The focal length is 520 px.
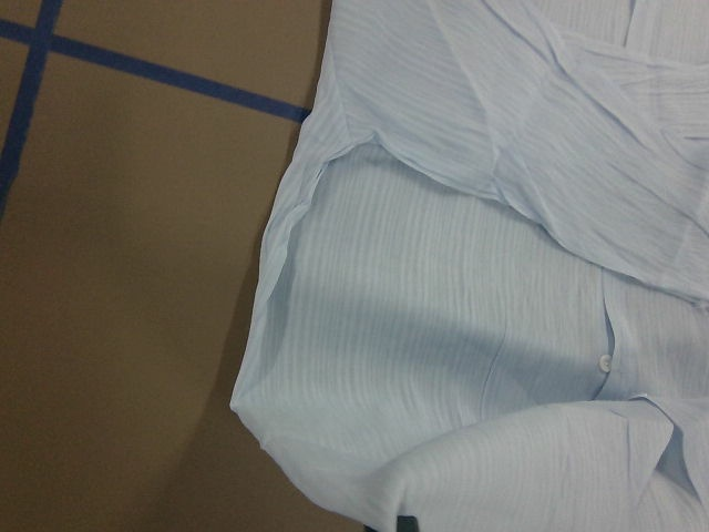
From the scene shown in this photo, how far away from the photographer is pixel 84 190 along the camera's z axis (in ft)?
0.94

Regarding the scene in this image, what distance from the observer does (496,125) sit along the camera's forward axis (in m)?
0.36

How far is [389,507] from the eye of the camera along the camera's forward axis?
0.16 metres

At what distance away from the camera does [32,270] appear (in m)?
0.28

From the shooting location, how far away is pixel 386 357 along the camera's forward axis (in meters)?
0.33

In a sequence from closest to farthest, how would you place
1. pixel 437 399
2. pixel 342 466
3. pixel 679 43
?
pixel 342 466
pixel 437 399
pixel 679 43

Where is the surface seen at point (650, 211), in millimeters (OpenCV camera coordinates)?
(233, -46, 406)

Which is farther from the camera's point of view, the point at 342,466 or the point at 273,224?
the point at 273,224

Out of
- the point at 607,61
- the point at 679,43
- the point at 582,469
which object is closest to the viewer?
the point at 582,469

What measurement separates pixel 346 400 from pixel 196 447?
0.09 m

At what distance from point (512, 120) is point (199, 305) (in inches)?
9.84

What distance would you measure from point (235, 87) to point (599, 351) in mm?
313

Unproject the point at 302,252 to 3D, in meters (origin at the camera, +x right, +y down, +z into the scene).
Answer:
(-0.032, -0.010, 0.318)

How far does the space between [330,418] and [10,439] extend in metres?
0.17

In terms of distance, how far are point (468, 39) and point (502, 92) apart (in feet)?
0.15

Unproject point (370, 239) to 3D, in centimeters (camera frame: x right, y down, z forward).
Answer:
(1.0, -1.9, 33.3)

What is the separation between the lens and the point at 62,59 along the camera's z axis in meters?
0.28

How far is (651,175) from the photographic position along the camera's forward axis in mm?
408

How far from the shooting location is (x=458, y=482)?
0.19m

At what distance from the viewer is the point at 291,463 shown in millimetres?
231

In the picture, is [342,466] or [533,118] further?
[533,118]

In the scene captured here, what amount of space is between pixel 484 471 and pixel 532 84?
0.29 meters

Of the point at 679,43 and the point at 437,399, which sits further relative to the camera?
the point at 679,43
